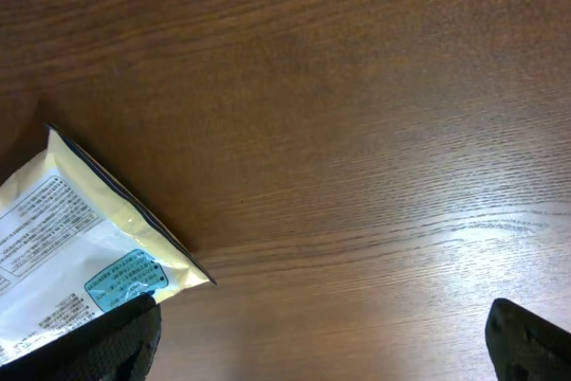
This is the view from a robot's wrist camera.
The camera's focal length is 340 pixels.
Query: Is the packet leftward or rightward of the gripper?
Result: Left.
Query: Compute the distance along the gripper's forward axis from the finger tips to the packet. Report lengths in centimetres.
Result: ~11.7 centimeters.
